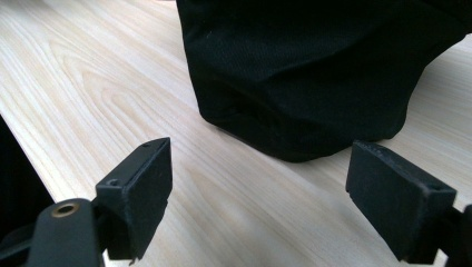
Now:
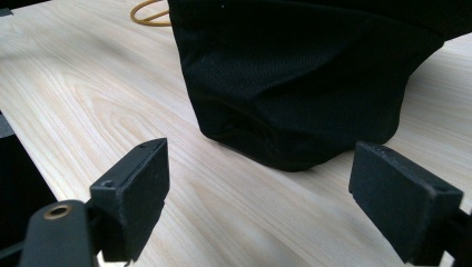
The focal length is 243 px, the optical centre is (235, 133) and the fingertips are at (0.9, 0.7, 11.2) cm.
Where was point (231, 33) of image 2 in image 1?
[242, 7]
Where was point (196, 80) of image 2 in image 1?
[200, 58]
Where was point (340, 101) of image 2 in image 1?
[353, 92]
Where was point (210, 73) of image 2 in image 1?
[216, 51]
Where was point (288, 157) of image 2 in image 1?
[294, 147]
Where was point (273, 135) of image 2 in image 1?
[280, 123]
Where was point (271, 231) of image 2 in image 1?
[270, 224]
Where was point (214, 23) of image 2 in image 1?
out of view
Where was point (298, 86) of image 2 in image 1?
[313, 72]
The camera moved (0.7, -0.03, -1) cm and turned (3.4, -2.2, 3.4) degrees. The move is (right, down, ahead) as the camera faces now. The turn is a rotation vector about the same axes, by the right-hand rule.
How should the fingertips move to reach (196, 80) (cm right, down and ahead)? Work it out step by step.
In image 1: (200, 58)
Lens distortion: small
Without the rotation = (200, 58) rotated by (-3.4, 2.2, -3.4) degrees = (206, 76)
Disparity in x = 206 - 196 = 10 px
Pixels from centre = 206 - 235 = -29 px
Depth = (focal length × move right - pixels from centre × move ahead) / disparity = (243 × 0.7 - (-29) × (-1)) / 10 = (170.1 - 29) / 10 = 141.1 / 10 = 14.1 cm
Right of the camera = (x - centre x) × depth / focal length = (196 - 235) × 14.1 / 243 = -2.3 cm
Down from the camera = (y - centre y) × depth / focal length = (80 - 133) × 14.1 / 243 = -3.1 cm
Offset = (right, down, depth) - fingertips = (-2.3, -3.1, 14.1) - (0.9, 0.7, 11.2) = (-3.2, -3.8, 2.9) cm
Would the fingertips close on that exact spot? no
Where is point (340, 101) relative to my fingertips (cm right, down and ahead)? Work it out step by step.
In image 1: (353, 92)
Lens distortion: small
Without the rotation = (353, 92) rotated by (-3.4, 2.2, -3.4) degrees = (361, 99)
Disparity in x = 361 - 340 = 21 px
Pixels from centre = 361 - 235 = 126 px
Depth = (focal length × move right - pixels from centre × move ahead) / disparity = (243 × 0.7 - 126 × (-1)) / 21 = (170.1 - (-126)) / 21 = 296.1 / 21 = 14.1 cm
Right of the camera = (x - centre x) × depth / focal length = (340 - 235) × 14.1 / 243 = 6.1 cm
Down from the camera = (y - centre y) × depth / focal length = (101 - 133) × 14.1 / 243 = -1.9 cm
Offset = (right, down, depth) - fingertips = (6.1, -1.9, 14.1) - (0.9, 0.7, 11.2) = (5.2, -2.6, 2.9) cm
Would the fingertips close on that exact spot? no
